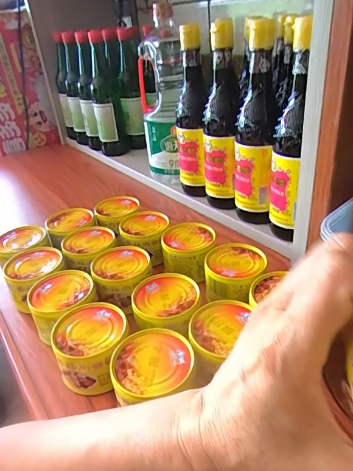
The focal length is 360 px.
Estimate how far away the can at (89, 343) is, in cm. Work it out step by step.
Edge pixels: (89, 303), (89, 396)
Actual size ≈ 9.0 cm
Size in pixels = 396 - 303 = 93 px
Depth = focal length * actual size / size in pixels = 360 * 9.0 / 93 = 34.8 cm
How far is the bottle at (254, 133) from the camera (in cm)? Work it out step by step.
Edge pixels: (266, 17), (247, 221)
Actual size ≈ 27.4 cm
Size in pixels = sqrt((266 - 247)^2 + (221 - 17)^2) = 205 px
Depth = focal length * actual size / size in pixels = 360 * 27.4 / 205 = 48.1 cm
